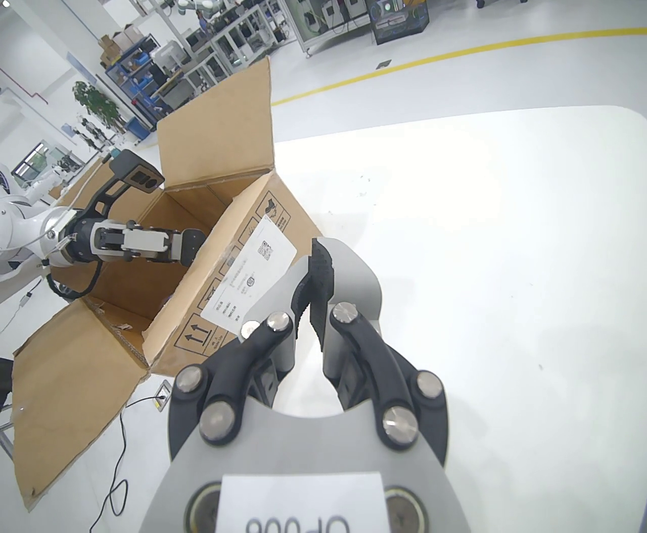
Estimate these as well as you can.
- point (x=180, y=478) distance to camera: 46 millimeters
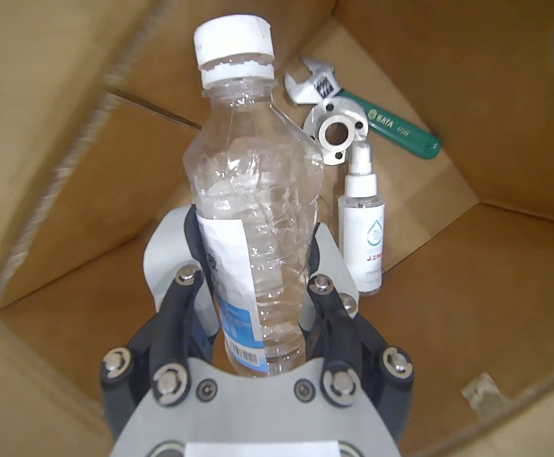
- point (x=410, y=350) distance to camera: 171 millimeters
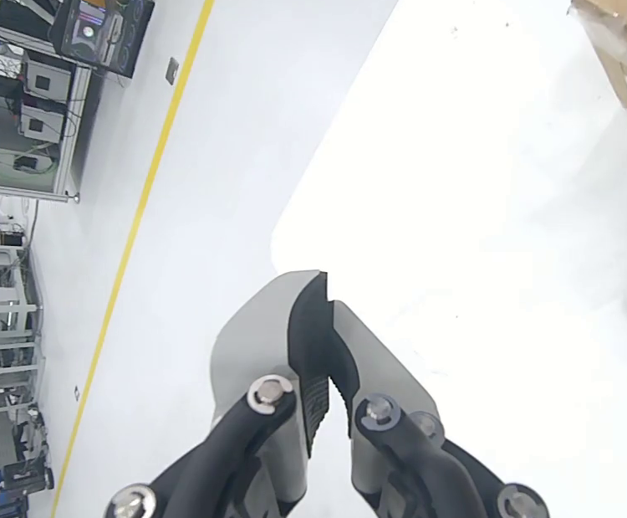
- point (x=160, y=445) distance to camera: 2126 millimeters
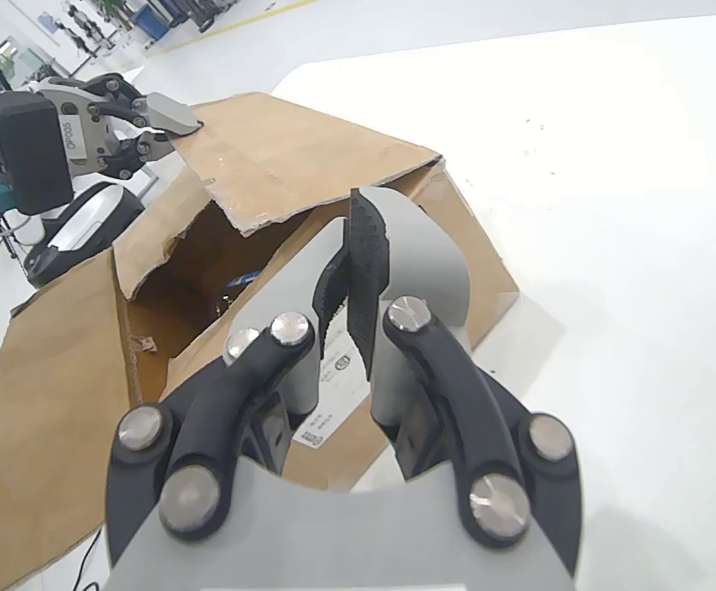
- point (x=175, y=107) distance to camera: 316 millimeters
